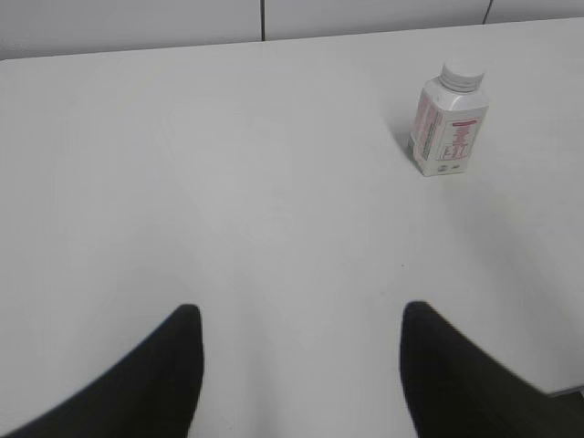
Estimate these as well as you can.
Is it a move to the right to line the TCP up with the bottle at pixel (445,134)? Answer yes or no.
Yes

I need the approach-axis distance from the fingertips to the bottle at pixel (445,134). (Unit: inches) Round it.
13 inches

